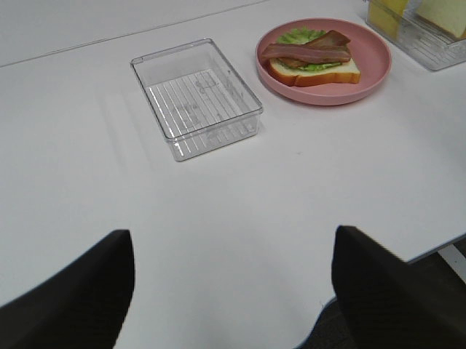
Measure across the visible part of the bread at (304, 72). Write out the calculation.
Real span ≈ 13.5 cm
Opposite edges: (269, 72), (360, 73)
Apparent span = √((360 − 269)² + (73 − 72)²) = 91 px
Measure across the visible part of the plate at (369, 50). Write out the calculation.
Real span ≈ 20.3 cm
Opposite edges: (255, 61), (390, 61)
Apparent span = 390 − 255 = 135 px
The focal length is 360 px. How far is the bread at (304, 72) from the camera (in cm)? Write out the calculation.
Depth = focal length × real span / apparent span = 360 × 13.5 / 91 = 53.4 cm
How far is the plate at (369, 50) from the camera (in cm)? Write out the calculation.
Depth = focal length × real span / apparent span = 360 × 20.3 / 135 = 54.1 cm
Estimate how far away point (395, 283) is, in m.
0.083
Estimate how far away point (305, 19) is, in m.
0.630
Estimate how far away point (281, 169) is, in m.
0.458
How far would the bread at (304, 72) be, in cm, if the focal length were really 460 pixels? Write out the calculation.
Depth = focal length × real span / apparent span = 460 × 13.5 / 91 = 68.2 cm
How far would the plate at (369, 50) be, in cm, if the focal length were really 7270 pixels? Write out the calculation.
Depth = focal length × real span / apparent span = 7270 × 20.3 / 135 = 1093.2 cm
